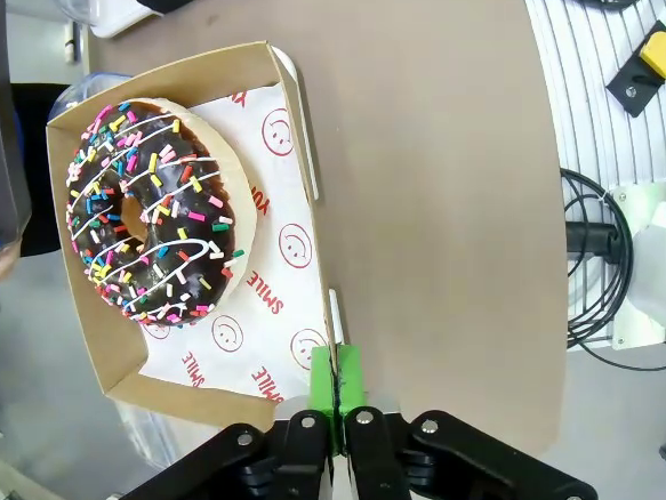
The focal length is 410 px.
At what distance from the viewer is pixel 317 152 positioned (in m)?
0.441

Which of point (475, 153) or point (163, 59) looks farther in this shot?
point (163, 59)

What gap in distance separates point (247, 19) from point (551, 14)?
0.405 m

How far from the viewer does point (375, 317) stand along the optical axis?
1.519ft

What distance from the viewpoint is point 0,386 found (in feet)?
8.452

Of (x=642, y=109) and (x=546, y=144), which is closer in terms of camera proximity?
(x=546, y=144)

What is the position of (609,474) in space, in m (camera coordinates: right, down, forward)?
(0.962, 0.774, 1.049)

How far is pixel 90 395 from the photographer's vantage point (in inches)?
82.42

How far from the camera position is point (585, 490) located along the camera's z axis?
66 millimetres

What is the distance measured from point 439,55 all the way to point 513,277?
0.798ft

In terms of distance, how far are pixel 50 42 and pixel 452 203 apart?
7.736 feet

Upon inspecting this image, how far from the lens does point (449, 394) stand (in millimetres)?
456

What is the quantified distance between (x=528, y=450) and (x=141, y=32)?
0.760 metres

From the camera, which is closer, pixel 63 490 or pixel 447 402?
pixel 447 402

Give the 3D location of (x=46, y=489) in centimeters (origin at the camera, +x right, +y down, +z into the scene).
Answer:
(-271.7, 230.6, 277.9)

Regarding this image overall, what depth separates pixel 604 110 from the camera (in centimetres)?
45.6

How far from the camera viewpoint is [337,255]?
0.460 metres

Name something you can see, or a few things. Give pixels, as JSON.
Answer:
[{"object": "brown cardboard box", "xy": [297, 137]}]
